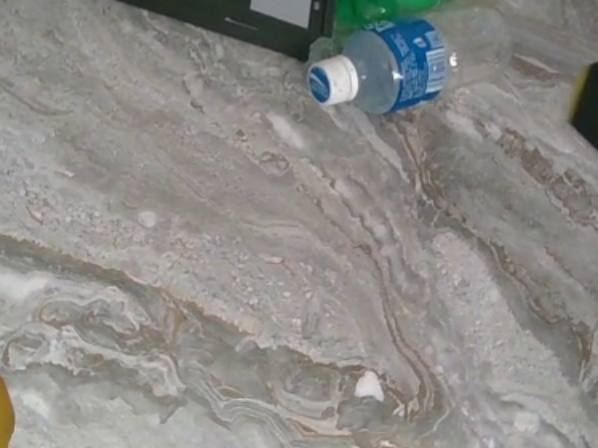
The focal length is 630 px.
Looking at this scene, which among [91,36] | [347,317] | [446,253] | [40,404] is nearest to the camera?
[40,404]

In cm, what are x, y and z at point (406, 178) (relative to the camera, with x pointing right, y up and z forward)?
(8.1, 3.4, 46.6)

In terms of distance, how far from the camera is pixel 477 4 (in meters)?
0.54

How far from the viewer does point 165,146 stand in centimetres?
39.6

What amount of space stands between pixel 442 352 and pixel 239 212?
0.17m

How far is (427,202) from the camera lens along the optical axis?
18.49 inches

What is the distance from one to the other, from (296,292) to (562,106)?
12.41 inches

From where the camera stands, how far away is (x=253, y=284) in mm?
402

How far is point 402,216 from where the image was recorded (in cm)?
45.8

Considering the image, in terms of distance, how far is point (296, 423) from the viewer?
1.297 feet

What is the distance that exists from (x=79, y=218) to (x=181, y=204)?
61 mm

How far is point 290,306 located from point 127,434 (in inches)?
4.75

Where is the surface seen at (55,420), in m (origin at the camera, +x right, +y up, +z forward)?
(-0.128, -0.103, 0.342)

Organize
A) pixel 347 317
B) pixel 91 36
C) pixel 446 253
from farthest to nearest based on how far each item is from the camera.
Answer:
pixel 446 253, pixel 347 317, pixel 91 36

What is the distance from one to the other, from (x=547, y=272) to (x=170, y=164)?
311 mm

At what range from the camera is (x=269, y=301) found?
1.324ft

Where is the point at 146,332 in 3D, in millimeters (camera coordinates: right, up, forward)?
(-88, -61, 369)

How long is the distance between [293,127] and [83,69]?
5.60 inches

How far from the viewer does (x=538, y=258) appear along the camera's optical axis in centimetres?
50.3

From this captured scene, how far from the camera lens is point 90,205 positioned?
0.37 m

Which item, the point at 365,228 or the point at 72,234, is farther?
the point at 365,228

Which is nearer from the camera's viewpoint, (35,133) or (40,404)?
(40,404)

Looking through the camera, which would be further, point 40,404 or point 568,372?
point 568,372
